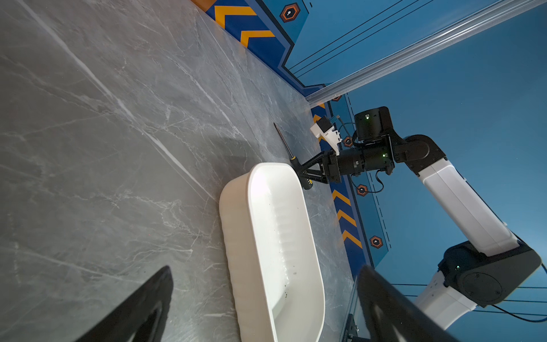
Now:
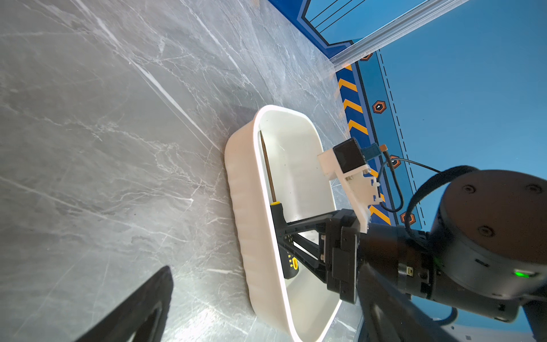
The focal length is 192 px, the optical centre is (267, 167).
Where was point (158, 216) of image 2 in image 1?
hidden
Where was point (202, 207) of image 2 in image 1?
[200, 256]
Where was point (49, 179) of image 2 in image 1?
[76, 250]
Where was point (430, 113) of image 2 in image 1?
hidden
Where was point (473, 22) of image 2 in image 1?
[418, 80]
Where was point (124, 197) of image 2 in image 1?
[136, 257]
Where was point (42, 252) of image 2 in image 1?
[69, 319]
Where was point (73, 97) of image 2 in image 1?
[97, 173]
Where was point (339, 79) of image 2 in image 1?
[314, 115]
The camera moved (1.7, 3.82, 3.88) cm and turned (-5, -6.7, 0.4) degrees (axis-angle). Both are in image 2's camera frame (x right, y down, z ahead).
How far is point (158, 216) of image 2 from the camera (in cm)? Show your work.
In image 1: hidden, so can't triangulate
Depth ~ 16.7 cm
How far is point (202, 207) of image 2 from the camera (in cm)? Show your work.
In image 1: (200, 256)
Lens distortion: small, but non-square pixels can throw off triangulation
Depth ~ 20.0 cm
